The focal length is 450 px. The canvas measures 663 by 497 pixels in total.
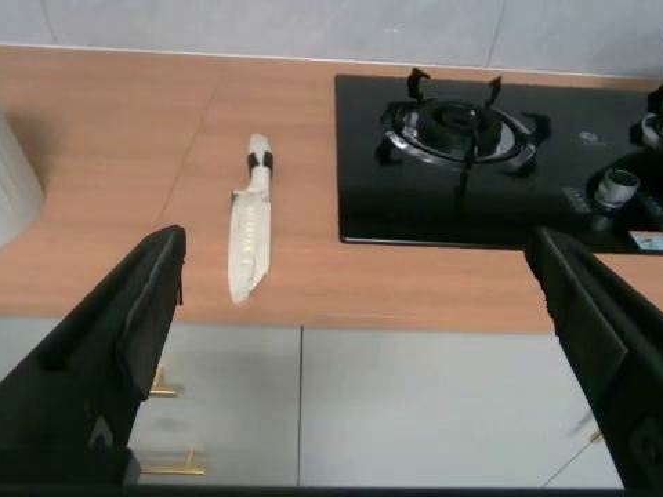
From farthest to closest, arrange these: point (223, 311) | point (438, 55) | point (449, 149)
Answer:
point (438, 55) → point (449, 149) → point (223, 311)

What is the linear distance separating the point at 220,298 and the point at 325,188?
202 millimetres

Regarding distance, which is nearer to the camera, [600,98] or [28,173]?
[28,173]

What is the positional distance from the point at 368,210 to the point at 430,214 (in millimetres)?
75

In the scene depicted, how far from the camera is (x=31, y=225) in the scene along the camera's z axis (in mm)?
483

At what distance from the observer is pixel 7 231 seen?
0.443 meters

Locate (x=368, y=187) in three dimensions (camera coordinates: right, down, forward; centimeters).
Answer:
(4.6, -7.7, 56.6)

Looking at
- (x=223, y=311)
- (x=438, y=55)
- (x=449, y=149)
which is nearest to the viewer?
(x=223, y=311)

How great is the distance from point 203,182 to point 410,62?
53.4cm

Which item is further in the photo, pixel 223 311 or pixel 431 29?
pixel 431 29

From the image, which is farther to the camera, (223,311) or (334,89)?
(334,89)

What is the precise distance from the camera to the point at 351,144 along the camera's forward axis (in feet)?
2.050

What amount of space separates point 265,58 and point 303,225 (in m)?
0.443

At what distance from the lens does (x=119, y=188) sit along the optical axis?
53.7 cm

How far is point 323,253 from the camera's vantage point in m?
0.489

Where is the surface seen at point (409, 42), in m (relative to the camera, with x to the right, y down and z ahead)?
(0.148, -0.392, 0.854)

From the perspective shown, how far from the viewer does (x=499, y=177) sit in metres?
0.602

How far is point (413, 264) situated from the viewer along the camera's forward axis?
19.28 inches

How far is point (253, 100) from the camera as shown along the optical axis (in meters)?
0.704

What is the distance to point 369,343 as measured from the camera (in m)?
0.464

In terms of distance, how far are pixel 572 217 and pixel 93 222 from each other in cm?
56.7

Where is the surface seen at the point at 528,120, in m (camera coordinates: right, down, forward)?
(0.309, -0.201, 0.709)

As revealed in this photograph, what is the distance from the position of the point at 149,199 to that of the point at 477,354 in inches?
15.95
